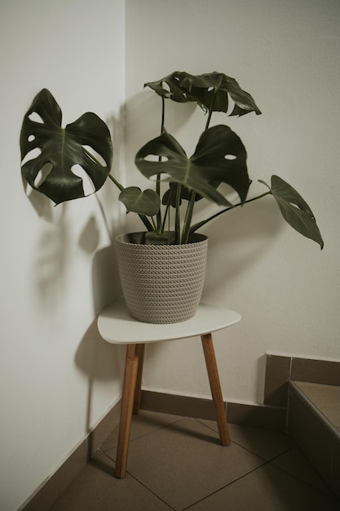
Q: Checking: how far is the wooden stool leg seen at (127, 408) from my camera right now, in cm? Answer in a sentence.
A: The z-distance from the camera to the wooden stool leg seen at (127, 408) is 149.2 cm.
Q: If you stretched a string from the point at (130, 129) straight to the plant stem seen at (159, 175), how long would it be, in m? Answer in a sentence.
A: Measured in 3D, the distance from the point at (130, 129) to the plant stem seen at (159, 175) is 0.393 m.
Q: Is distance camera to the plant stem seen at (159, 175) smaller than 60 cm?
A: no
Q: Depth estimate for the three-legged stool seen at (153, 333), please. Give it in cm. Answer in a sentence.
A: Seen from the camera, the three-legged stool seen at (153, 333) lies at a depth of 144.6 cm.
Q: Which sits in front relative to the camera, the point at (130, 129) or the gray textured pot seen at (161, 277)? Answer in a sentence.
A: Between the point at (130, 129) and the gray textured pot seen at (161, 277), the one more in the foreground is the gray textured pot seen at (161, 277).
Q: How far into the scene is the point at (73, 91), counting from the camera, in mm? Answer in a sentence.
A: The camera is separated from the point at (73, 91) by 1446 mm.
